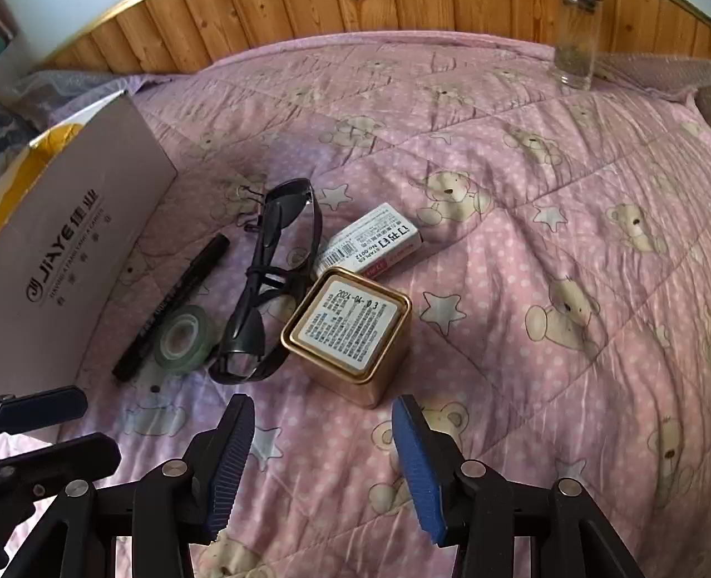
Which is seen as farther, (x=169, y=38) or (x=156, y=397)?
(x=169, y=38)

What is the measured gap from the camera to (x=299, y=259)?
0.231m

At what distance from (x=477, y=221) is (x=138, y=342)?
0.256 meters

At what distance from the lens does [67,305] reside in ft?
0.656

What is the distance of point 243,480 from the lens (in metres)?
0.160

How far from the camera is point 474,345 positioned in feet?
0.607

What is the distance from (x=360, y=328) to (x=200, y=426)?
11.8 cm

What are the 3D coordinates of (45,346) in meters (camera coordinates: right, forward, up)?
(-0.232, 0.177, -0.039)

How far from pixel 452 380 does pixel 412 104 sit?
0.960 ft

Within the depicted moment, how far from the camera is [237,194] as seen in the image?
28.6 cm

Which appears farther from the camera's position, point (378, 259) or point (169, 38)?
point (169, 38)

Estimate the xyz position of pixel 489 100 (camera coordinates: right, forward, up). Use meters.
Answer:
(0.156, 0.326, 0.213)

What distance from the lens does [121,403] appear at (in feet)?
0.628

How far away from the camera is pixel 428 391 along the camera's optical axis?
176mm

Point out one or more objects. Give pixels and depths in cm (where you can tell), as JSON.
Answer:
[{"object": "glass jar", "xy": [573, 28]}, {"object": "white cardboard box", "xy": [63, 273], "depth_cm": 19.4}, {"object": "gold tin", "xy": [352, 328], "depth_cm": 15.0}, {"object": "black marker", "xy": [173, 303], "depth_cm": 22.2}]

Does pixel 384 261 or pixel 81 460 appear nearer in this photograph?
pixel 81 460

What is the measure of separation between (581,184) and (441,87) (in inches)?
7.96

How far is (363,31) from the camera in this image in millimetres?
460
